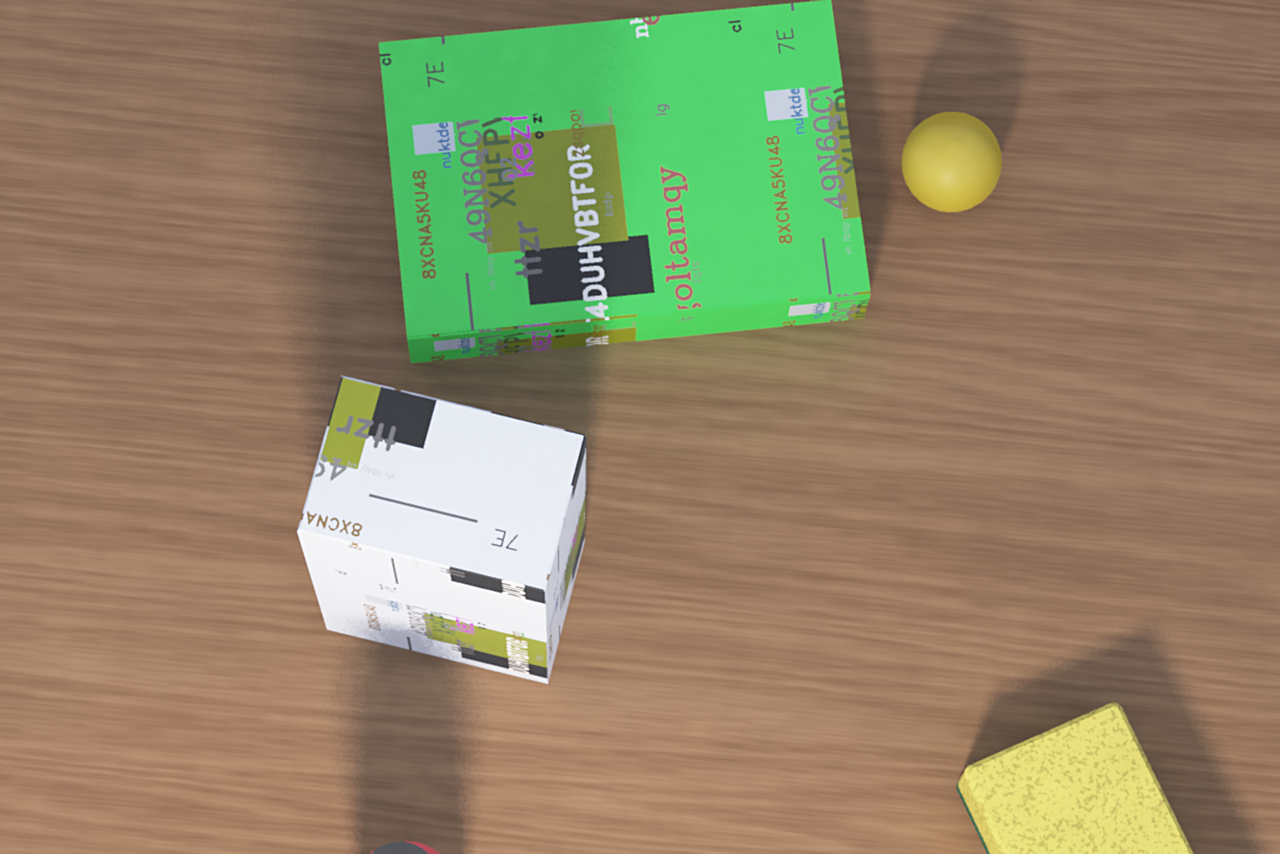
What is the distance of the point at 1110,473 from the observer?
1.469 metres

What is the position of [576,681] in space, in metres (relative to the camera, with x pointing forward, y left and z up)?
(1.440, 0.026, -0.106)

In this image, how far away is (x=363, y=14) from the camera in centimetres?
152.1

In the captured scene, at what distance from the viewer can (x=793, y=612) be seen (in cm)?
145.0

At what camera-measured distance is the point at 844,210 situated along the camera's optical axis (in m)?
1.463

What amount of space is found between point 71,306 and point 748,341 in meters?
0.290

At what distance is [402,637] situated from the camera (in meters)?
1.421

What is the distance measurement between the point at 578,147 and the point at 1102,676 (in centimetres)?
31.3

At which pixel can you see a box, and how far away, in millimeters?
(445, 528), 1287 millimeters

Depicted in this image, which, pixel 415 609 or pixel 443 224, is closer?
pixel 415 609

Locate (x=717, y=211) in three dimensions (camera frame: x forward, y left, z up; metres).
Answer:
(1.462, -0.033, 0.091)

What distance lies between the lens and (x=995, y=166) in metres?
1.472

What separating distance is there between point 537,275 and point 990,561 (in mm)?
225

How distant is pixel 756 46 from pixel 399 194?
166 mm

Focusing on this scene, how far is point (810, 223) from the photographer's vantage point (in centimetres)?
146.1

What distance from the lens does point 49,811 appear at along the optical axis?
142.0 centimetres

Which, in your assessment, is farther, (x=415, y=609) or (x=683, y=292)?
(x=683, y=292)
